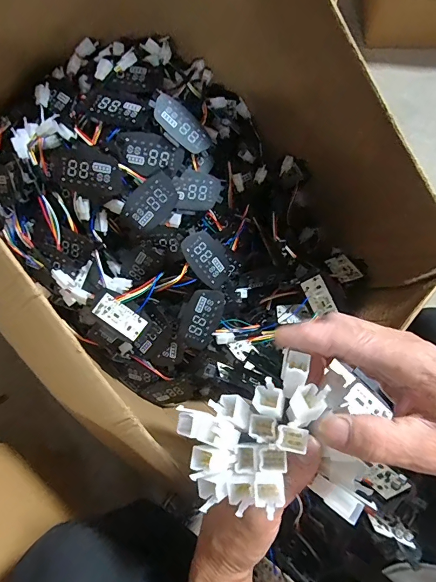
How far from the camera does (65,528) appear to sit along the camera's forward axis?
317 mm

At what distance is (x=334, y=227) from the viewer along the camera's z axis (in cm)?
75.7

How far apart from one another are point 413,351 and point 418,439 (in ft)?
0.16

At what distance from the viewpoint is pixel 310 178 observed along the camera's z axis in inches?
28.80

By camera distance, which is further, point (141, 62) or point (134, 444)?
point (141, 62)

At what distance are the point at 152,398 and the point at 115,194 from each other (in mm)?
391

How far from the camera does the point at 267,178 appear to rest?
815 millimetres

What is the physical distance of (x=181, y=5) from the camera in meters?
0.65

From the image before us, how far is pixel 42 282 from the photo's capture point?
2.106ft

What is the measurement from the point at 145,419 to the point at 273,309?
296 mm

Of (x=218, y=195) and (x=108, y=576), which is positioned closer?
(x=108, y=576)

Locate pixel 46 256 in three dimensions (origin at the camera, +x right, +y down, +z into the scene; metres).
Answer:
(-0.276, -0.055, 0.612)

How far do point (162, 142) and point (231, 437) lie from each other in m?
0.48

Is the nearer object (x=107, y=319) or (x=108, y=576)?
(x=108, y=576)

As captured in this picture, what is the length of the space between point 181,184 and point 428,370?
0.49 meters

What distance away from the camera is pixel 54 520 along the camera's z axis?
1.646 ft

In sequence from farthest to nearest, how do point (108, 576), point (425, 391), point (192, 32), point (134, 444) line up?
point (192, 32) > point (134, 444) > point (108, 576) > point (425, 391)

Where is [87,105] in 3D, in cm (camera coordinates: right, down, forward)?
(-20.8, -29.5, 60.4)

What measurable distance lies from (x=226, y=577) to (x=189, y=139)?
0.55 meters

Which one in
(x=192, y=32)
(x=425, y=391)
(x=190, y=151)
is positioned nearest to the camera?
(x=425, y=391)

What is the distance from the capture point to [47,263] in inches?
23.99

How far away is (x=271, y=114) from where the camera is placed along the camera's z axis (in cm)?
69.9

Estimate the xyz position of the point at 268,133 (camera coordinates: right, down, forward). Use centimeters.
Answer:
(9.9, -30.8, 74.5)
